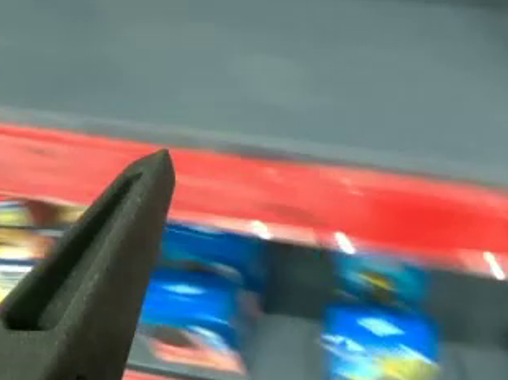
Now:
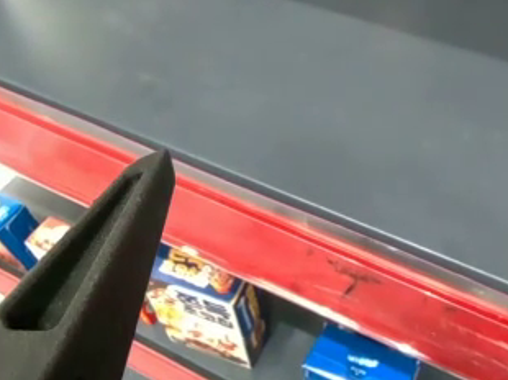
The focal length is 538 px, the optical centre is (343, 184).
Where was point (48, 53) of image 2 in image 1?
out of view
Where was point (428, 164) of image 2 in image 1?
[122, 60]
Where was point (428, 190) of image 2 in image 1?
[118, 79]
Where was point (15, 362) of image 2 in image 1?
on the gripper
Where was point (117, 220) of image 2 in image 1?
on the gripper
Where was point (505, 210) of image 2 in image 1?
[186, 82]
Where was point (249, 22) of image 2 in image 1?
out of view
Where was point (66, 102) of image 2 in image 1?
out of view
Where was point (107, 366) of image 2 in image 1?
on the gripper
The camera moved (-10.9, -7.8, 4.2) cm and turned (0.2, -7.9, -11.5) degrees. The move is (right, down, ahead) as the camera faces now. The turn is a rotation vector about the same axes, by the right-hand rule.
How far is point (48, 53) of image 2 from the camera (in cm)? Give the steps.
Same point in image 1: out of view, so can't triangulate
Estimated depth ≈ 30.9 cm
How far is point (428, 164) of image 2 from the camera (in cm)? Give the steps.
Same point in image 1: (122, 60)
Lens distortion: small
With the camera's turn undone = (122, 60) rotated by (-0.2, 7.9, 11.5) degrees = (231, 35)
Shift in x = 231 - 428 = -197 px
Pixels from centre = 231 - 343 = -112 px
Depth = (focal length · move right - pixels from centre · move ahead) / shift = (538 · (-10.9) - (-112) · 4.2) / (-197) = (-5864.2 - (-470.4)) / (-197) = -5393.8 / (-197) = 27.4 cm
